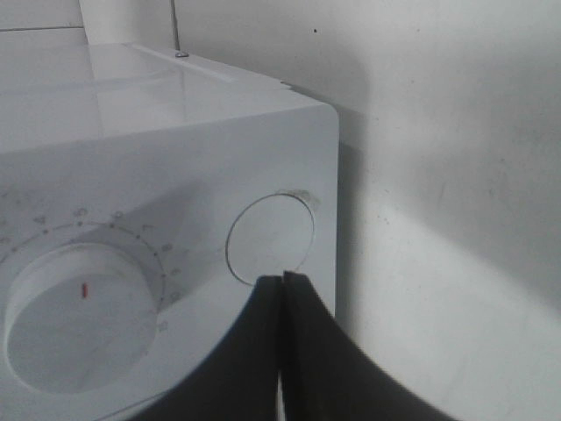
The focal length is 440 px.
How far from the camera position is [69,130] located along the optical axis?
4.98 inches

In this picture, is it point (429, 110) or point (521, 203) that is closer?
point (521, 203)

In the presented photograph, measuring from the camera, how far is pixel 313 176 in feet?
0.525

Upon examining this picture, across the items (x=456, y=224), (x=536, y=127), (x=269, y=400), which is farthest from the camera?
(x=456, y=224)

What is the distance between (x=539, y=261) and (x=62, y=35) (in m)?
0.865

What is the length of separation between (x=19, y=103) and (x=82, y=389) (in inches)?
3.99

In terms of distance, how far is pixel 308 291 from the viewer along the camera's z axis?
0.103 meters

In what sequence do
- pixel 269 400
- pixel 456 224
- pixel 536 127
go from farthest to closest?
pixel 456 224 > pixel 536 127 > pixel 269 400

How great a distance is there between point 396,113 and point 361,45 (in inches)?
1.21

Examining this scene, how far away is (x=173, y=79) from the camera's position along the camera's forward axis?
208 millimetres

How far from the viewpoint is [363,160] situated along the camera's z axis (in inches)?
6.95

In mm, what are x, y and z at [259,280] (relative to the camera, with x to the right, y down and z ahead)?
(-5, 22, 112)

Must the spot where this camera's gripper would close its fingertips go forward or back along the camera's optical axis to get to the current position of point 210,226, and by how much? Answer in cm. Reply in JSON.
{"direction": "forward", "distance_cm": 2.4}

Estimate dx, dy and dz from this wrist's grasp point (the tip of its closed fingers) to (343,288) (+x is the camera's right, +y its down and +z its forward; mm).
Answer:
(30, 15, 89)

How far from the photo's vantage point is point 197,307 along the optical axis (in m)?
0.152

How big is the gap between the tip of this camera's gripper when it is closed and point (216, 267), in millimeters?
38

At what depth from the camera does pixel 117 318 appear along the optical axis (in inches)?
4.78

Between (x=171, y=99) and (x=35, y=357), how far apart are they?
0.096m

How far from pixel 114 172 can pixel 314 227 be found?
7.6 centimetres

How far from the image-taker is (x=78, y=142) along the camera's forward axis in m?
0.118

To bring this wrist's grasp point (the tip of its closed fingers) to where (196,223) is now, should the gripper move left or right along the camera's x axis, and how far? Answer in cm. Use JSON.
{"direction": "left", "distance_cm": 2.7}

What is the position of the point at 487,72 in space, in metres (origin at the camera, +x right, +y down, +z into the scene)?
(0.057, -0.033, 0.121)

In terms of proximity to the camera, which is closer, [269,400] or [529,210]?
[269,400]

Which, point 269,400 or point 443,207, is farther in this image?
point 443,207

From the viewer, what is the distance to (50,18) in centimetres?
77.2

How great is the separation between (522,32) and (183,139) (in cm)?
9.5

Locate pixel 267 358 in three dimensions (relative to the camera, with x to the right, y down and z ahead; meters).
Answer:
(-0.002, 0.029, 0.077)
